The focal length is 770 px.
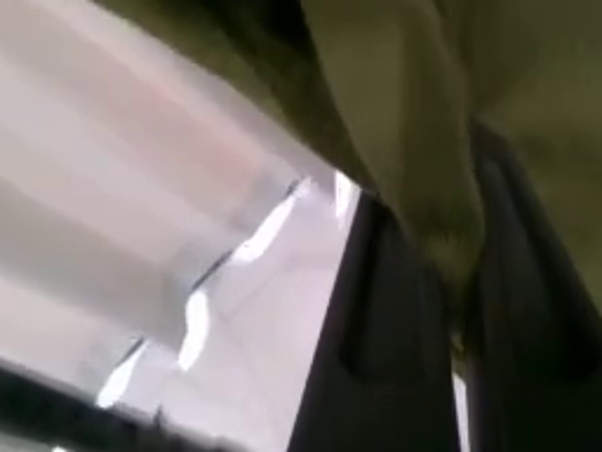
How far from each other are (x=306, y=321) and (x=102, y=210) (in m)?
0.40

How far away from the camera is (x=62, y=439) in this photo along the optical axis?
54.5 cm

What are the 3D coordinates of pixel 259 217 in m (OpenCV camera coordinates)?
(-0.074, -0.017, 1.492)

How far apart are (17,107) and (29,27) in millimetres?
128

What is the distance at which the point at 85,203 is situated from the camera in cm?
131.0

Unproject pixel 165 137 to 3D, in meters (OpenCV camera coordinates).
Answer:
(-0.221, -0.147, 1.291)

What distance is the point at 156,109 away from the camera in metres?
1.25

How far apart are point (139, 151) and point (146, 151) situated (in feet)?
0.04

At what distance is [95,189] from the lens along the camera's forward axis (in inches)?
51.21

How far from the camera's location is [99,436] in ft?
1.87

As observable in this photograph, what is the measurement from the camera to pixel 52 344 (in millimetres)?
1412

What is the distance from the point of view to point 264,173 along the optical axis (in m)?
1.42

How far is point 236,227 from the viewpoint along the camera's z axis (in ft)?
4.86

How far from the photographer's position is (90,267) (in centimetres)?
136.4

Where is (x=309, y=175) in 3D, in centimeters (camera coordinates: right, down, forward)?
(1.9, -9.4, 141.6)
